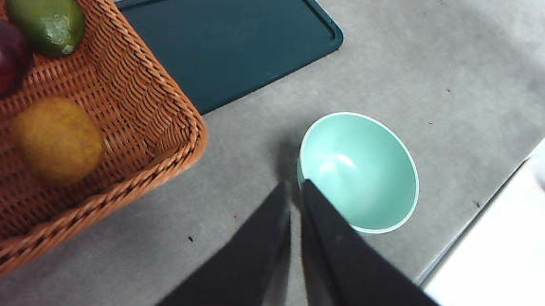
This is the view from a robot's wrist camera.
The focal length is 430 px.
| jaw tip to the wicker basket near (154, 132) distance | 28.8 centimetres |
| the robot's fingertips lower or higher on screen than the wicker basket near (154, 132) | lower |
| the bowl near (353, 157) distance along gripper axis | 29.6 centimetres |
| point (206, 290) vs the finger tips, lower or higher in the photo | lower |
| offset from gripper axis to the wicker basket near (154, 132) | left: 12.6 centimetres and down: 9.8 centimetres |
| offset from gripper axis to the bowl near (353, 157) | right: 5.9 centimetres and down: 15.6 centimetres |
